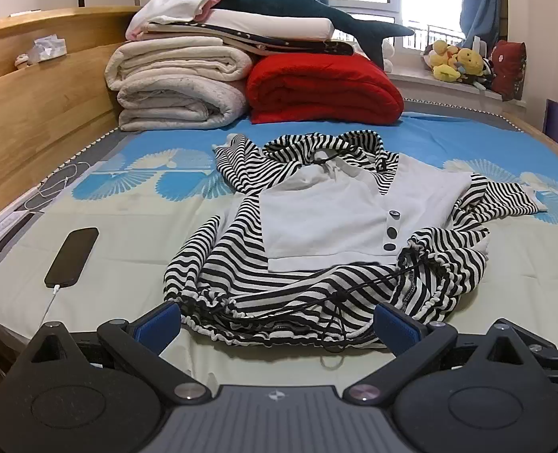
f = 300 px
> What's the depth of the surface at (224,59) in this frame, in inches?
38.9
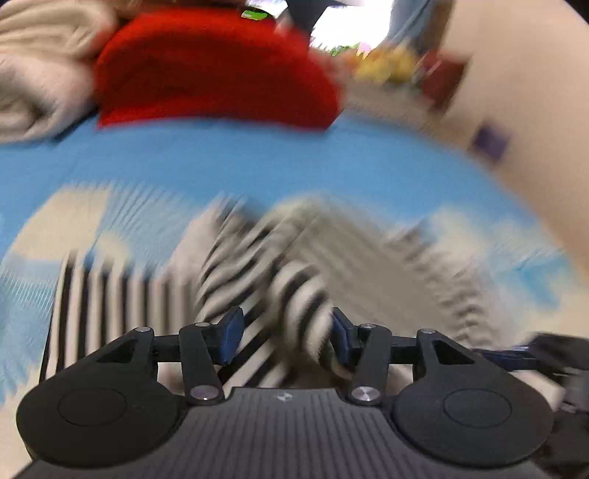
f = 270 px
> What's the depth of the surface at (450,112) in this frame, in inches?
47.9
